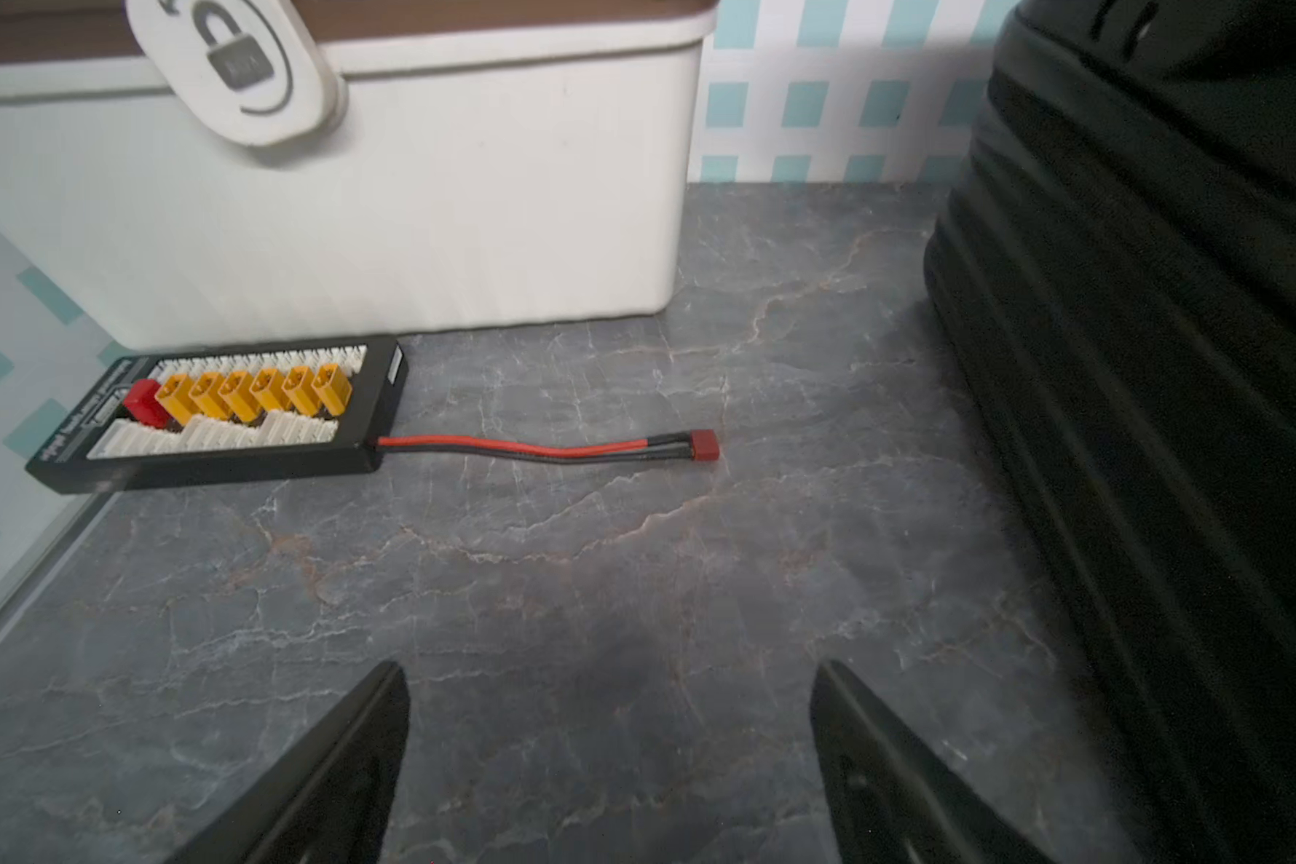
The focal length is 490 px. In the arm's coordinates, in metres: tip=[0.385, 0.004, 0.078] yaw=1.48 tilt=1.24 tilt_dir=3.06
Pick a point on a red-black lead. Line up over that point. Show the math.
Red-black lead: pixel (550, 449)
Going straight down, the gripper lands at: (606, 768)
Gap right in the image ≈ -0.024 m
Gap up in the image ≈ 0.106 m
Image right, in the arm's axes = (cos(yaw), sin(yaw)) = (cos(1.48), sin(1.48)) = (0.091, 0.996)
Image up, in the arm's axes = (-sin(yaw), cos(yaw)) = (-0.996, 0.091)
Move = gap right × image right + gap up × image up = -0.024 × (0.091, 0.996) + 0.106 × (-0.996, 0.091) = (-0.108, -0.014) m
Target = tip + move = (0.385, 0.004) + (-0.108, -0.014) = (0.277, -0.010) m
Length of the move = √((-0.108)² + (-0.014)²) = 0.109 m
Already lined up (within 0.02 m)? 0.109 ≥ 0.02, so no
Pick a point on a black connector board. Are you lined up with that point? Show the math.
Black connector board: pixel (224, 413)
Going straight down, the gripper lands at: (606, 768)
Gap right in the image ≈ -0.172 m
Gap up in the image ≈ 0.124 m
Image right, in the arm's axes = (cos(yaw), sin(yaw)) = (cos(1.48), sin(1.48)) = (0.091, 0.996)
Image up, in the arm's axes = (-sin(yaw), cos(yaw)) = (-0.996, 0.091)
Move = gap right × image right + gap up × image up = -0.172 × (0.091, 0.996) + 0.124 × (-0.996, 0.091) = (-0.139, -0.160) m
Target = tip + move = (0.385, 0.004) + (-0.139, -0.160) = (0.246, -0.156) m
Length of the move = √((-0.139)² + (-0.160)²) = 0.212 m
Lined up (within 0.02 m)? 0.212 ≥ 0.02, so no
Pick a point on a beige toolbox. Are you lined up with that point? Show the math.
Beige toolbox: pixel (428, 218)
Going straight down, the gripper lands at: (606, 768)
Gap right in the image ≈ -0.077 m
Gap up in the image ≈ 0.180 m
Image right, in the arm's axes = (cos(yaw), sin(yaw)) = (cos(1.48), sin(1.48)) = (0.091, 0.996)
Image up, in the arm's axes = (-sin(yaw), cos(yaw)) = (-0.996, 0.091)
Move = gap right × image right + gap up × image up = -0.077 × (0.091, 0.996) + 0.180 × (-0.996, 0.091) = (-0.186, -0.060) m
Target = tip + move = (0.385, 0.004) + (-0.186, -0.060) = (0.199, -0.056) m
Length of the move = √((-0.186)² + (-0.060)²) = 0.195 m
Lined up (within 0.02 m)? 0.195 ≥ 0.02, so no
